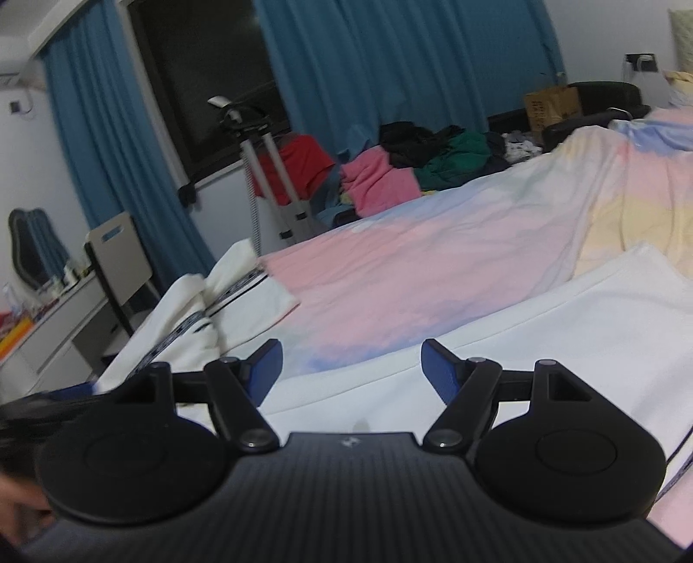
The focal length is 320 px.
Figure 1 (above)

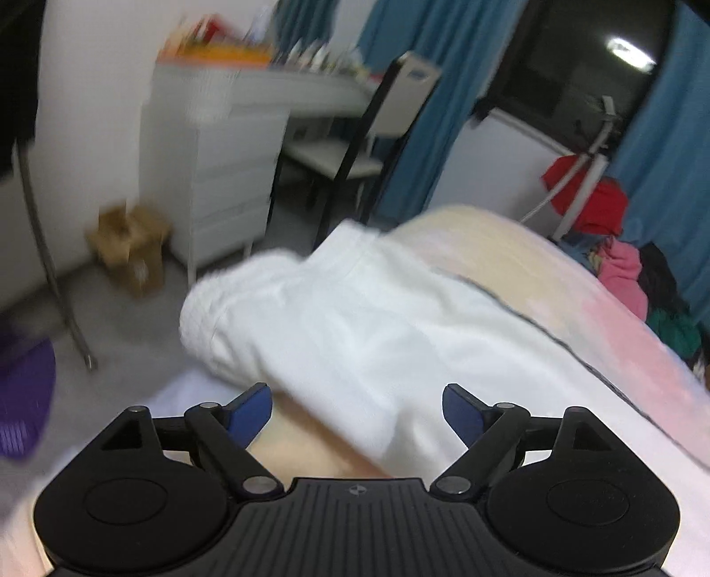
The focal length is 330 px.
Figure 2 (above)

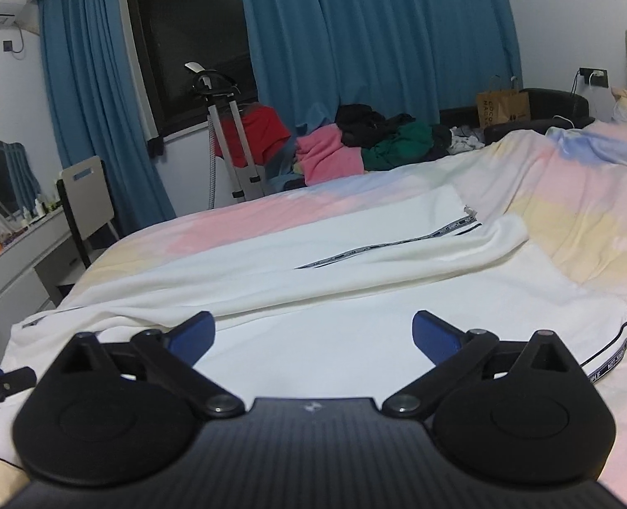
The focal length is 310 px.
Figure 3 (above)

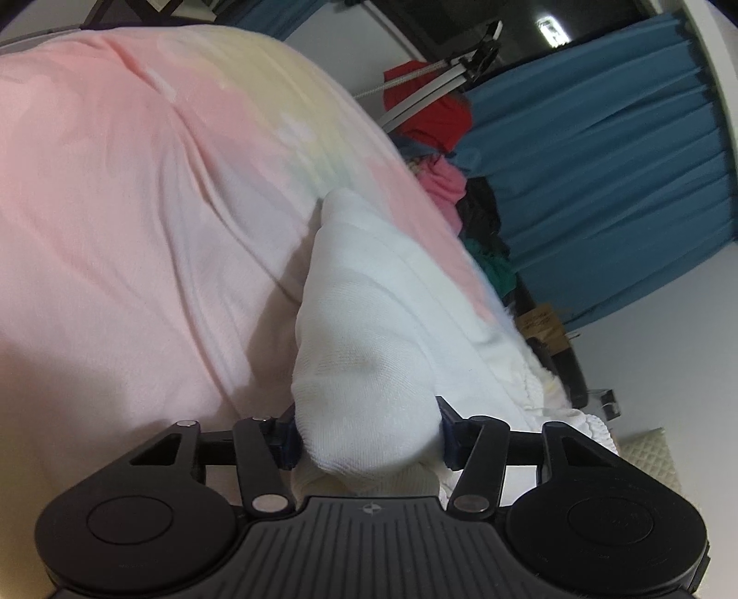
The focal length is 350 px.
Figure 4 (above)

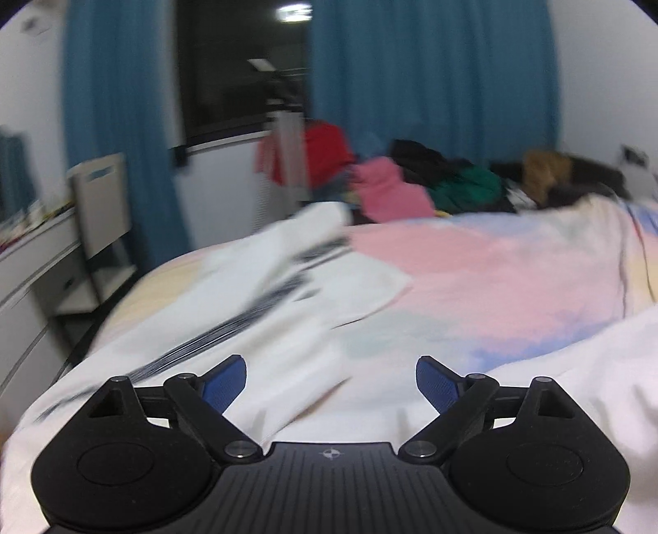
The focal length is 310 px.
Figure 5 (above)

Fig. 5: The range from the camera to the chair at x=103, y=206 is 101 centimetres.
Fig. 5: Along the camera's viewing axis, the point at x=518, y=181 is 154 centimetres out.
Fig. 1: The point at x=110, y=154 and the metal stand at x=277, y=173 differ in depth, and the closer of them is the metal stand at x=277, y=173.
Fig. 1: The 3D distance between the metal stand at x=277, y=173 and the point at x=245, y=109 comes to 34 centimetres.
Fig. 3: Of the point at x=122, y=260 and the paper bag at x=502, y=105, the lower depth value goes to the point at x=122, y=260.
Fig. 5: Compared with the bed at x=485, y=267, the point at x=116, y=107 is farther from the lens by 82 centimetres.
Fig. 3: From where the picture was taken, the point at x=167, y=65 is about 163 centimetres away.
